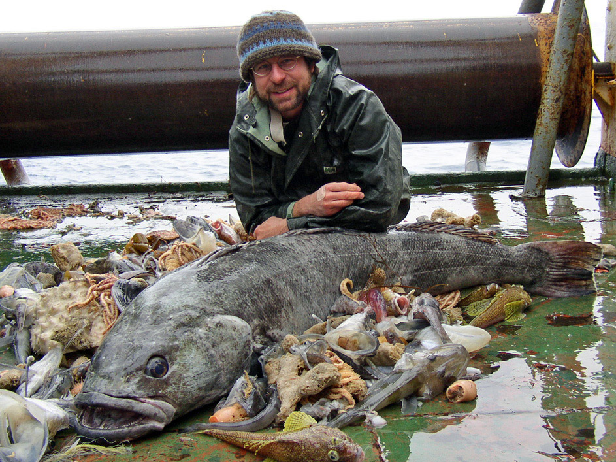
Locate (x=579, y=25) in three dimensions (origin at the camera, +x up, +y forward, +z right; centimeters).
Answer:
(241, 671, 319)

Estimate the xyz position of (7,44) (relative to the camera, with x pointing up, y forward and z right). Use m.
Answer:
(2.27, 7.01, -3.66)

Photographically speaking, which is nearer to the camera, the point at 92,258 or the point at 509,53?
the point at 92,258

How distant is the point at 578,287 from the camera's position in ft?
12.5

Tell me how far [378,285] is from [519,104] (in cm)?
457

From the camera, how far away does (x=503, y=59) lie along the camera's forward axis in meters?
6.98

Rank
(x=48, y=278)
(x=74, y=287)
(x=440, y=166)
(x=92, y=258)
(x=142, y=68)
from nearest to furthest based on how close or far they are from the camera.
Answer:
(x=74, y=287), (x=48, y=278), (x=92, y=258), (x=142, y=68), (x=440, y=166)

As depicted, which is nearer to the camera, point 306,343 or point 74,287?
point 306,343

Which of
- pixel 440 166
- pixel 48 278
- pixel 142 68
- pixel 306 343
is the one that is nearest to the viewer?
pixel 306 343

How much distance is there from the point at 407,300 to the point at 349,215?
2.35ft

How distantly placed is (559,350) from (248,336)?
5.22ft

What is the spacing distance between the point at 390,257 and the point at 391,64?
12.7 ft

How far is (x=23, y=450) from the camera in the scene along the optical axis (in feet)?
7.05

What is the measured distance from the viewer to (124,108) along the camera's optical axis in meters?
7.01

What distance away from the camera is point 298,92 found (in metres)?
3.87

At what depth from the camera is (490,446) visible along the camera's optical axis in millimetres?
2086

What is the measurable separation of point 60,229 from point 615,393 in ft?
19.2

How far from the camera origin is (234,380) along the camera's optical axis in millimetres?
2662

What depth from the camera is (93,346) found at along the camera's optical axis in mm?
3160

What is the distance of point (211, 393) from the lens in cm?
255

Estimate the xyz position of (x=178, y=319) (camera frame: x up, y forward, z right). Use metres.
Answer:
(-0.40, 2.61, -0.59)

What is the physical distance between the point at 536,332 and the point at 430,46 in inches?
186

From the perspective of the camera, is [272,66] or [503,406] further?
[272,66]
